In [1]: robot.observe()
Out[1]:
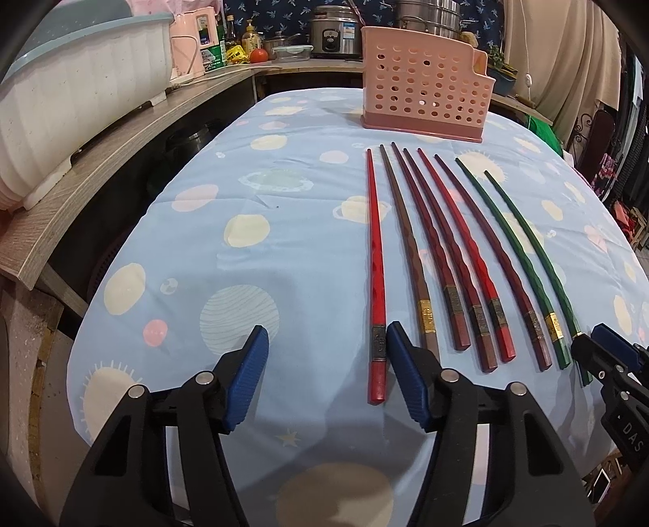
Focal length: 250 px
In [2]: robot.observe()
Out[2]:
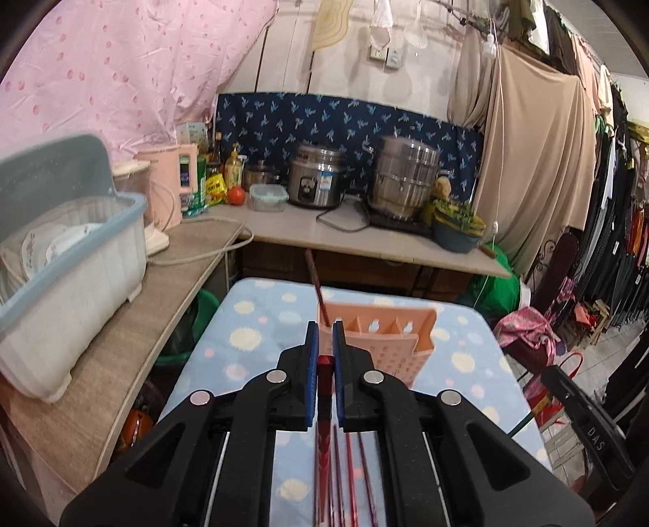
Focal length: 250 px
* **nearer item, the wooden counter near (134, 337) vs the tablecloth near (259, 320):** The wooden counter.
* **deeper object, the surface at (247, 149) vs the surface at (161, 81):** The surface at (247, 149).
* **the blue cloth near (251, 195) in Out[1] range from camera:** 8.1 in.
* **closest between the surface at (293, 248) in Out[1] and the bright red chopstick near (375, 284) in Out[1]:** The bright red chopstick near (375, 284) in Out[1].
